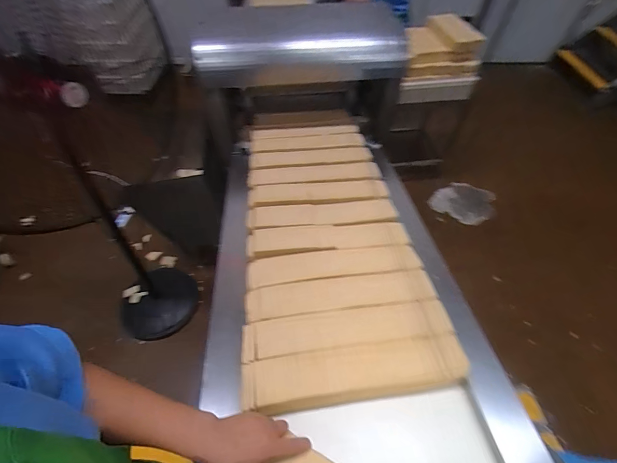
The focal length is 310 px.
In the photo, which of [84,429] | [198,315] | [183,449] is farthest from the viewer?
[198,315]

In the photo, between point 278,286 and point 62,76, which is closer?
point 278,286

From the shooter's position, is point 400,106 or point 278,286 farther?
point 400,106

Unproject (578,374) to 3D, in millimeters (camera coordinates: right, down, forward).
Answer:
(1335, 705, 1546)

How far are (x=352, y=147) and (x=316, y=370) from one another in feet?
2.466

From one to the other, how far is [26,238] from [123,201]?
2.849 ft

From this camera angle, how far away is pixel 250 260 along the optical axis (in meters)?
0.730

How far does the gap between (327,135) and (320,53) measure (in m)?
0.257

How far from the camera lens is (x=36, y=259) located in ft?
5.609

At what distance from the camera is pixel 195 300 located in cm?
165.8

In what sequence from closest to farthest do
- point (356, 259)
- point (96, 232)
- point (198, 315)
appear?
1. point (356, 259)
2. point (96, 232)
3. point (198, 315)

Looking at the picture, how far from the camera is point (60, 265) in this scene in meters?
1.708

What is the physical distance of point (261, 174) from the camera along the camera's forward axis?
3.162 ft

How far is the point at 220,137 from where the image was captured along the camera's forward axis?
1.592 m

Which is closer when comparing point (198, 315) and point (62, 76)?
point (62, 76)

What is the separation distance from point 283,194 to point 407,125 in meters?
1.516

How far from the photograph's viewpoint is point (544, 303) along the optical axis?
1.636m

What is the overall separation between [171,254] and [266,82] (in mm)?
1232

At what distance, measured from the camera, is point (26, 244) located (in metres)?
1.726

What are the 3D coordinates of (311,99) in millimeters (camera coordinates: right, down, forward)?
(12, -548, 1306)

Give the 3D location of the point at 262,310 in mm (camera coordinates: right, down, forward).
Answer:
(-93, 158, 629)

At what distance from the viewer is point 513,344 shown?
1694 millimetres

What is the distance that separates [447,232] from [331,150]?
1.352m
